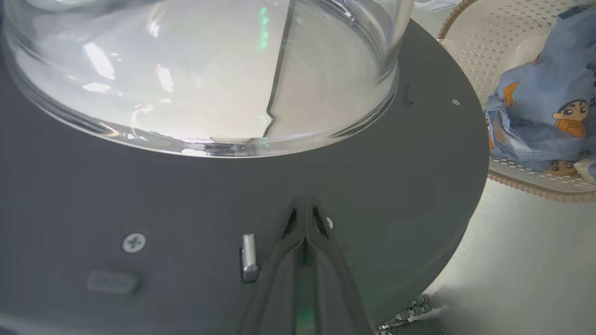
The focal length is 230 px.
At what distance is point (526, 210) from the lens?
14.78 inches

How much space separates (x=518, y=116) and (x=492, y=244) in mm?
274

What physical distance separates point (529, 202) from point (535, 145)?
161 mm

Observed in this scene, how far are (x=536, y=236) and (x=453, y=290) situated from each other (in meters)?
0.215

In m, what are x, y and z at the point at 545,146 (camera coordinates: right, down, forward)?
(0.303, -0.027, 0.264)

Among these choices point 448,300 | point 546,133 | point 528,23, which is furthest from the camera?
point 448,300

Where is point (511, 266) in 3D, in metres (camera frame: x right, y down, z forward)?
(0.389, 0.176, 0.398)

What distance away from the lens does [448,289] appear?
50.7 cm

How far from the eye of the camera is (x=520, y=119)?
0.284 metres

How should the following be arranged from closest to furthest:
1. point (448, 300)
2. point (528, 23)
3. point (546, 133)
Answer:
point (546, 133)
point (528, 23)
point (448, 300)

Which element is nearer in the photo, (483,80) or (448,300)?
(483,80)

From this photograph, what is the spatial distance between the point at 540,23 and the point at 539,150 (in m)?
0.202

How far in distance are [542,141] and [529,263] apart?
0.785ft

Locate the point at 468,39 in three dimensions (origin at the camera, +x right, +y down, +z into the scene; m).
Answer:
(0.265, -0.197, 0.341)

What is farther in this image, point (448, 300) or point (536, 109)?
point (448, 300)

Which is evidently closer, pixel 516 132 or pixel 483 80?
pixel 516 132

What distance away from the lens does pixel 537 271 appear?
0.357 m

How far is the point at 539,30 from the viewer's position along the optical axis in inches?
12.61

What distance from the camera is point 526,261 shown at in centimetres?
37.2

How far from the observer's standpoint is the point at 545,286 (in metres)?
0.343

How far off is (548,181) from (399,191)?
0.279 metres

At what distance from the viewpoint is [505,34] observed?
33.2 cm

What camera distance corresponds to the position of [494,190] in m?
0.427
